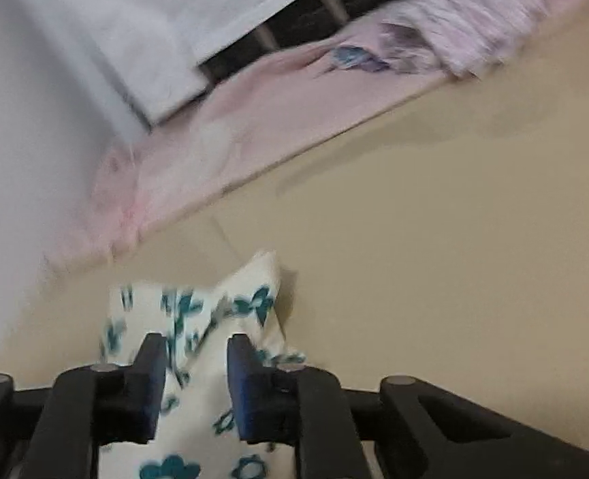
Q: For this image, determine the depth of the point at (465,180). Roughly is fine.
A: 14 inches.
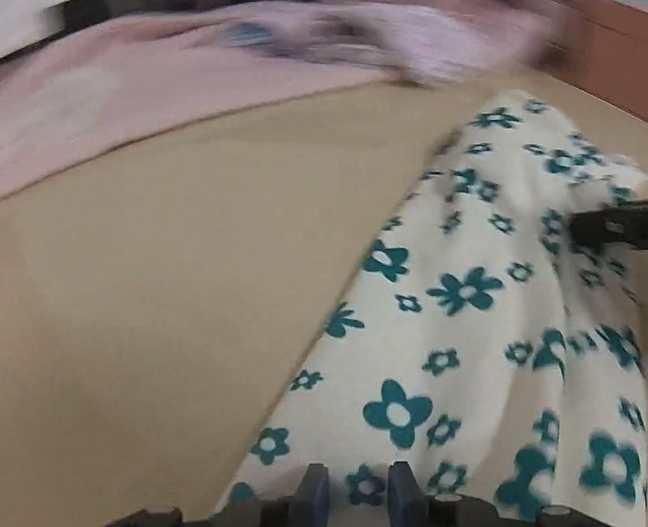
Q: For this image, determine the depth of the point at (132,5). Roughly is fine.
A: 26 inches.
